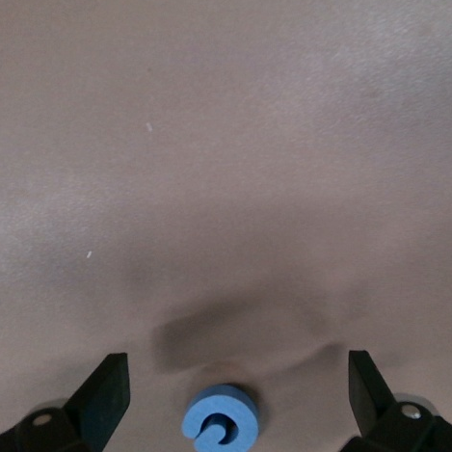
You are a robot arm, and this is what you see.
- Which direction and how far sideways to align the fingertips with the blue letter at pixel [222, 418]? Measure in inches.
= left: 0.3
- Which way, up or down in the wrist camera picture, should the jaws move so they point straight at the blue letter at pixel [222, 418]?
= down
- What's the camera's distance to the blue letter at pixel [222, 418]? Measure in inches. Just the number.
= 6.3
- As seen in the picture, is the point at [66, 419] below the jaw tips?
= yes
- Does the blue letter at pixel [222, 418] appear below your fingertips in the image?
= yes
